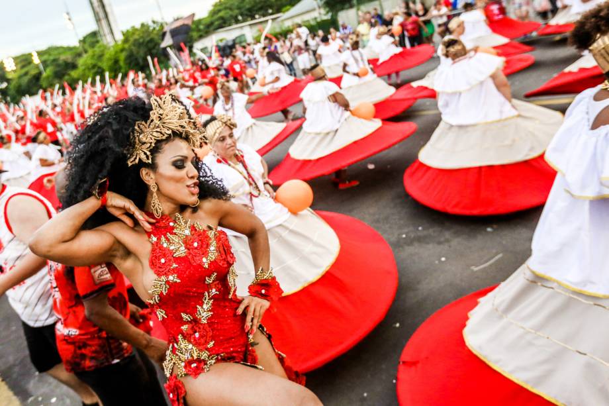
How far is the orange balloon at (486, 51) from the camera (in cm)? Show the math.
Edge pixels: (476, 48), (497, 52)
Actual size ≈ 31.1 cm
Size in the image = √((497 - 476)² + (52 - 48)²) = 21 px
Focal length ≈ 430 px
Distance = focal length × actual size / size in the image = 430 × 31.1 / 21 = 636.8 cm
